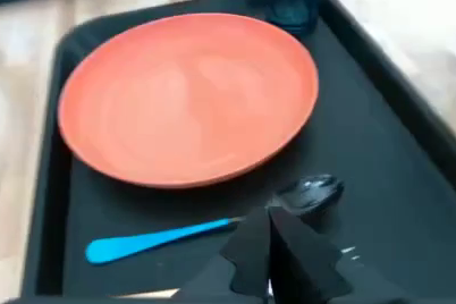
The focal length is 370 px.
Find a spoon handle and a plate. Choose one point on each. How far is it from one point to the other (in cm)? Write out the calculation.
Spoon handle: pixel (110, 248), depth ~ 28.8 cm
Plate: pixel (188, 99), depth ~ 37.9 cm
Difference across the image ~ 14.2 cm
Depth difference = 37.9 - 28.8 = 9.1 cm
Straight-line distance = sqrt(difference across the image**2 + depth difference**2) = sqrt(14.2**2 + 9.1**2) = 16.9 cm
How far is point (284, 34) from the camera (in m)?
0.372
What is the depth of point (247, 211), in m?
0.301
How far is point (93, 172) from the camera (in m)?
0.339
